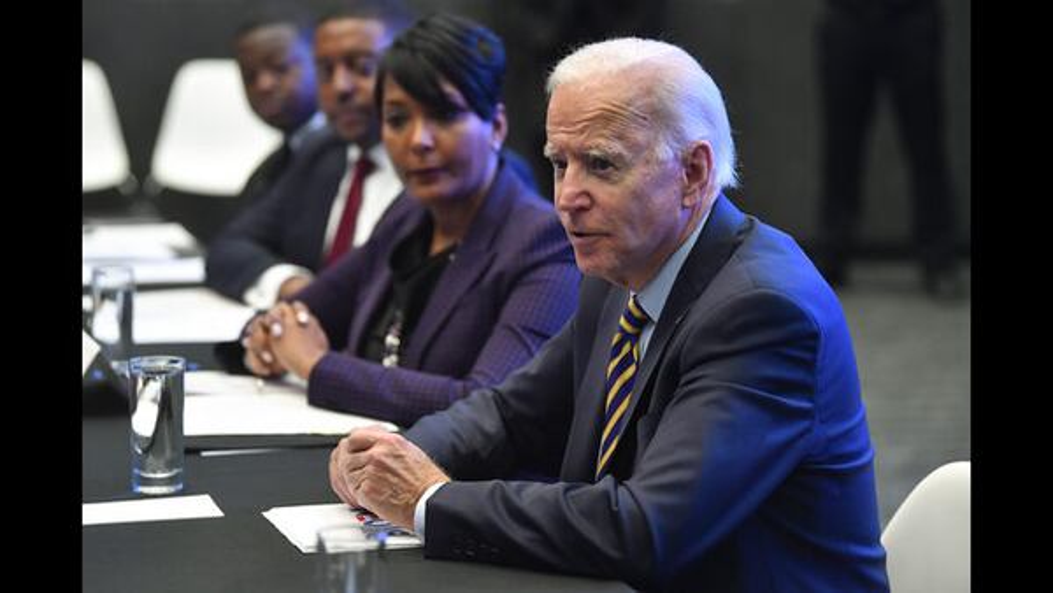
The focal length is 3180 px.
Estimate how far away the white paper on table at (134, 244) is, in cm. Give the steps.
Edges: (81, 243), (197, 241)
Real size ≈ 37.3 cm
Size in pixels = √((197 − 81)² + (243 − 241)²) = 116 px
Distance = focal length × real size ÷ size in pixels = 3180 × 37.3 ÷ 116 = 1022.5 cm
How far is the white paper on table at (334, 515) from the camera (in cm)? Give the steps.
Edges: (262, 512), (422, 544)
Real size ≈ 22.3 cm
Size in pixels = √((422 − 262)² + (544 − 512)²) = 163 px
Distance = focal length × real size ÷ size in pixels = 3180 × 22.3 ÷ 163 = 435.1 cm
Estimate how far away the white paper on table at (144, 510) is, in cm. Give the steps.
Edges: (82, 514), (218, 505)
Real size ≈ 19.3 cm
Size in pixels = √((218 − 82)² + (514 − 505)²) = 136 px
Distance = focal length × real size ÷ size in pixels = 3180 × 19.3 ÷ 136 = 451.3 cm
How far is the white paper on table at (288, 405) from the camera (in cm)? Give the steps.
Edges: (183, 424), (393, 424)
Real size ≈ 39.0 cm
Size in pixels = 393 − 183 = 210 px
Distance = focal length × real size ÷ size in pixels = 3180 × 39.0 ÷ 210 = 590.6 cm
